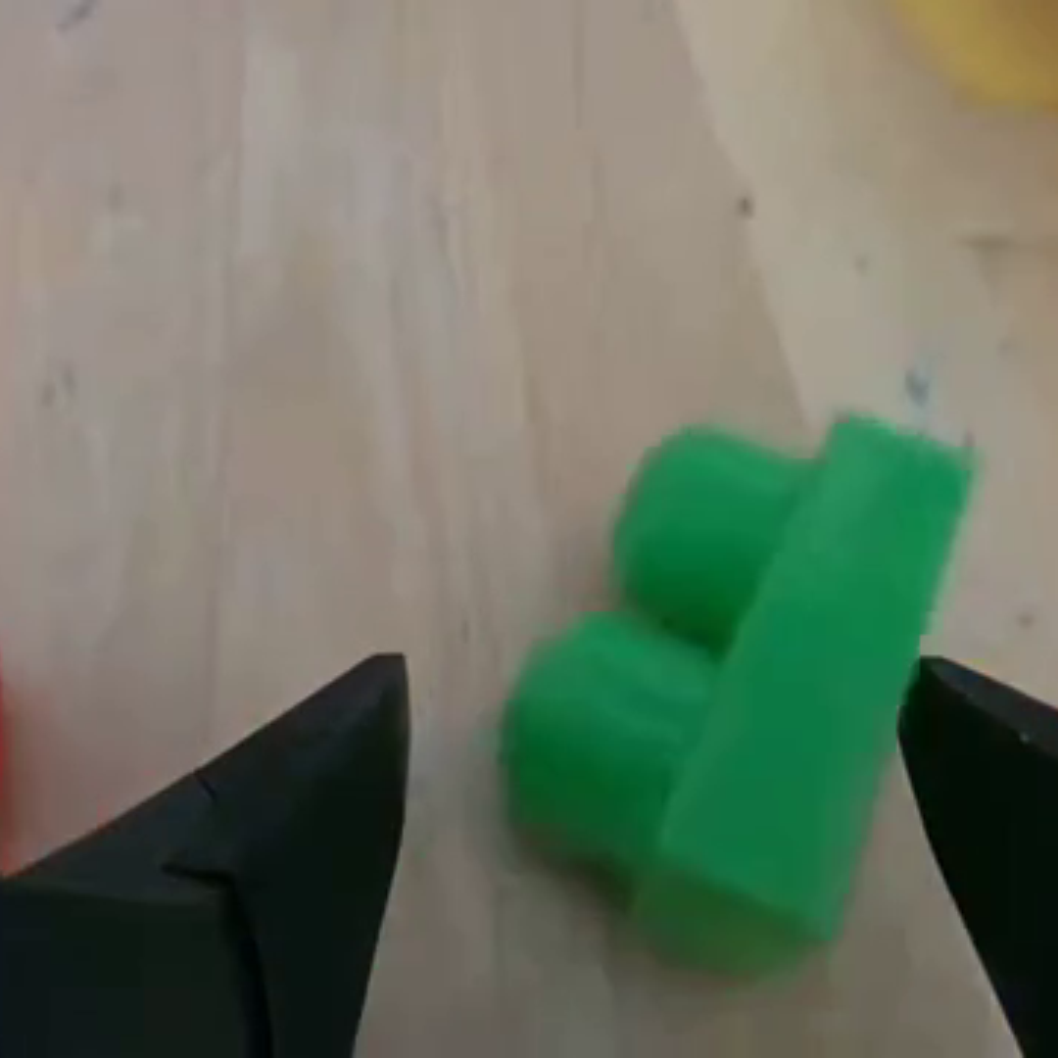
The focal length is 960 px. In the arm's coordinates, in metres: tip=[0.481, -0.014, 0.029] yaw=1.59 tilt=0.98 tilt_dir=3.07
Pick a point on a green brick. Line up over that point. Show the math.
Green brick: pixel (730, 692)
Going straight down, the gripper lands at: (665, 697)
Offset right in the image ≈ 0.004 m
Offset up in the image ≈ -0.004 m
Image right, in the arm's axes = (cos(yaw), sin(yaw)) = (cos(1.59), sin(1.59)) = (-0.019, 1.000)
Image up, in the arm's axes = (-sin(yaw), cos(yaw)) = (-1.000, -0.019)
Move = offset right × image right + offset up × image up = 0.004 × (-0.019, 1.000) + (-0.004) × (-1.000, -0.019) = (0.004, 0.004) m
Goal = tip + move = (0.481, -0.014) + (0.004, 0.004) = (0.485, -0.010) m
Length of the move = √(0.004² + 0.004²) = 0.006 m
Lined up before moving (within 0.02 m)? 0.006 < 0.02, so yes
